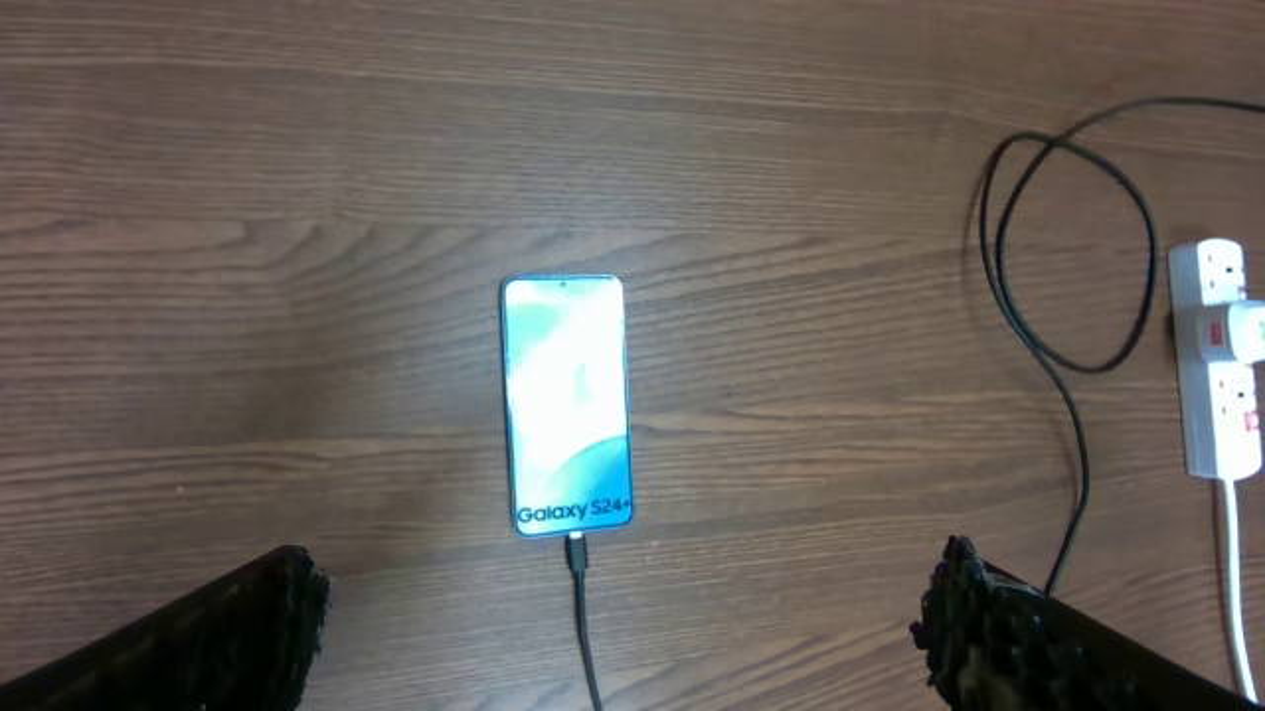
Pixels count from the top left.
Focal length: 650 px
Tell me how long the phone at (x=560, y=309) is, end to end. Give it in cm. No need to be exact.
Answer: roughly 16cm
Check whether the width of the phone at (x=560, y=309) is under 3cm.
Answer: nope
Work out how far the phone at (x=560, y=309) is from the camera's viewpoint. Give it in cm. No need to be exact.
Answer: roughly 40cm
